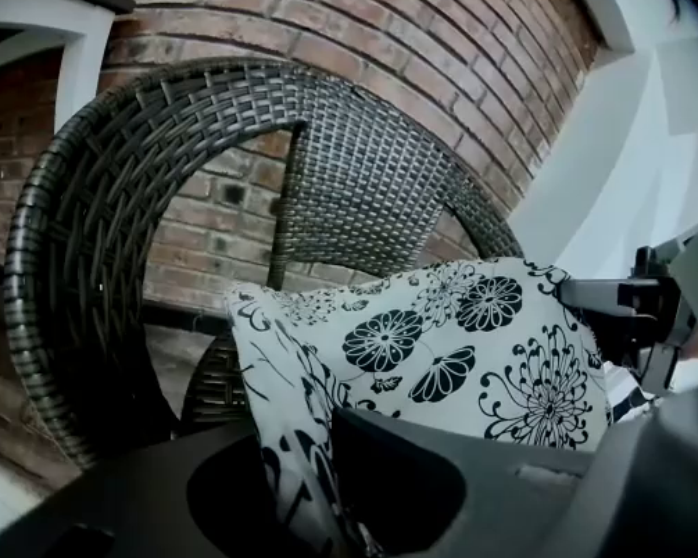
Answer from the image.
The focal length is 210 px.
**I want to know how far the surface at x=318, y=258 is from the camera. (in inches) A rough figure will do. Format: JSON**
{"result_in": 12}

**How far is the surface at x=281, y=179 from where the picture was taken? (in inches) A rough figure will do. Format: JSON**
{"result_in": 15}

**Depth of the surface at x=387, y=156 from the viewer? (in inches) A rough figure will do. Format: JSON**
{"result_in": 12}

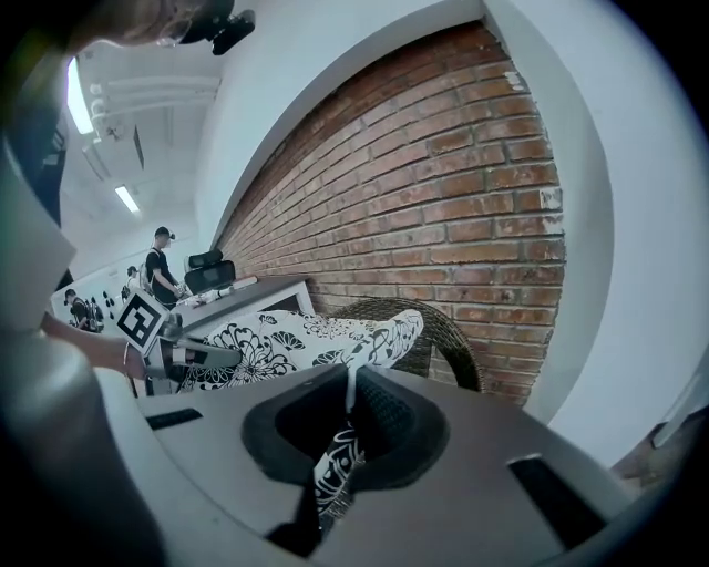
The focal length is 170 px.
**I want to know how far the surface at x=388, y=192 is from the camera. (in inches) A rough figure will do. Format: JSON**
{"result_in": 19}

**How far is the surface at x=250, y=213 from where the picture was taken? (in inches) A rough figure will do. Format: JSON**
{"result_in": 46}

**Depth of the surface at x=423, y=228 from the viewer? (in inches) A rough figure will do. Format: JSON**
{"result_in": 18}

